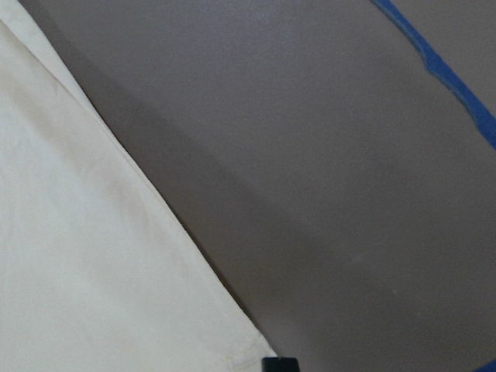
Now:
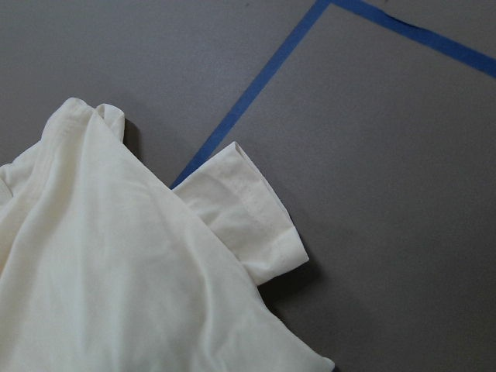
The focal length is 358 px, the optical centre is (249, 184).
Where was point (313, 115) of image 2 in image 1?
out of view
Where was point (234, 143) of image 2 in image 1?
out of view
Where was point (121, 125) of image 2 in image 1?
out of view
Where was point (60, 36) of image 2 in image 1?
out of view
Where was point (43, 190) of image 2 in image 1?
out of view
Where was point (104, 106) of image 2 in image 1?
out of view
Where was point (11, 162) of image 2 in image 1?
out of view
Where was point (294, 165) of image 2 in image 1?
out of view
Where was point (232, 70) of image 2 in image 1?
out of view
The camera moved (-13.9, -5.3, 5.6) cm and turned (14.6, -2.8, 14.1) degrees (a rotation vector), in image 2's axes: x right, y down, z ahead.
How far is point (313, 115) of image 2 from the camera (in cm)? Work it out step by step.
Same point in image 1: out of view, so can't triangulate
Depth by eye ≈ 23.0 cm
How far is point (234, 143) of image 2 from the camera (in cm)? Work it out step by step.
Same point in image 1: out of view, so can't triangulate
Depth by eye ≈ 23.9 cm
